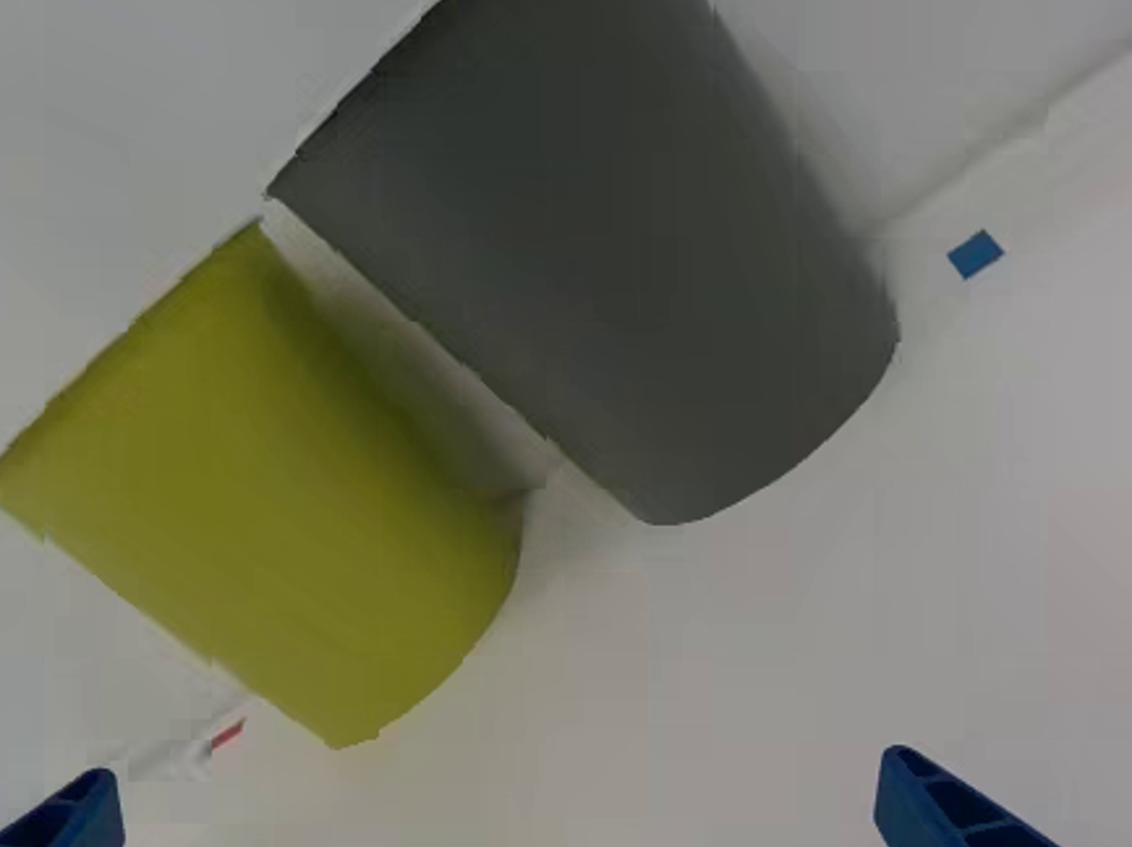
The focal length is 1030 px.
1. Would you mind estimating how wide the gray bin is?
162mm
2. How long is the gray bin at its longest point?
229mm
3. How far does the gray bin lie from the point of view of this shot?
373mm
